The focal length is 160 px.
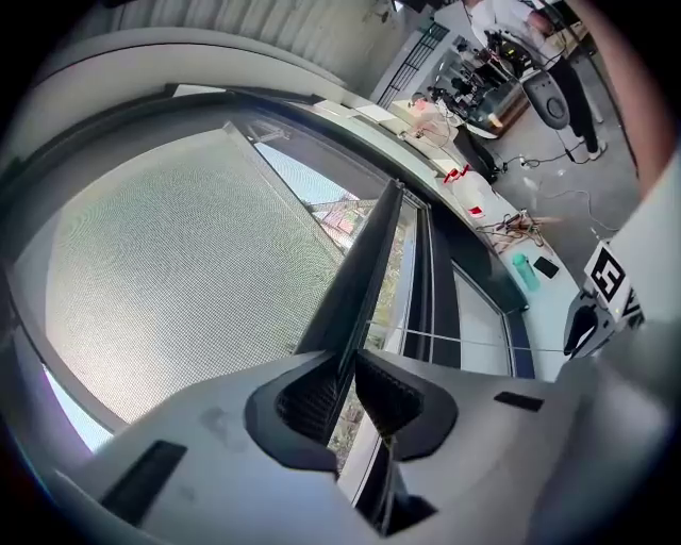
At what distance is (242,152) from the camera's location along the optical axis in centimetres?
43.4

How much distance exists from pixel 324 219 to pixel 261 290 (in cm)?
31.8

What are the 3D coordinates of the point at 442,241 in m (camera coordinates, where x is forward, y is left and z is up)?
(0.322, -0.219, 0.068)

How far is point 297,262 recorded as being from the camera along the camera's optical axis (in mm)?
516

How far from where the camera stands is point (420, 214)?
36.8cm

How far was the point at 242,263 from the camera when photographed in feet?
1.260

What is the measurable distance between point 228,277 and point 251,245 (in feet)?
0.371

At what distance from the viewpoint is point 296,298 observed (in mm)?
477

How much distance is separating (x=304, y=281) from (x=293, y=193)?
0.309 meters

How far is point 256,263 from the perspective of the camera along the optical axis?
1.362 feet

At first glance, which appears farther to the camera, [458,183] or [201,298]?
[458,183]

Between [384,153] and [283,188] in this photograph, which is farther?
[283,188]

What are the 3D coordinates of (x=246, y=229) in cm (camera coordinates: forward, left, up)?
(41.2, 27.8, 12.1)

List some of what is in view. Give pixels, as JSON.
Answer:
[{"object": "fine grey mesh", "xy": [181, 266]}]

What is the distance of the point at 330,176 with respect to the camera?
1.524 ft

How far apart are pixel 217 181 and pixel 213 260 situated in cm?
24.6

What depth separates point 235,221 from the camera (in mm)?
391

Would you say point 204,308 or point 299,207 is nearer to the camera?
point 204,308
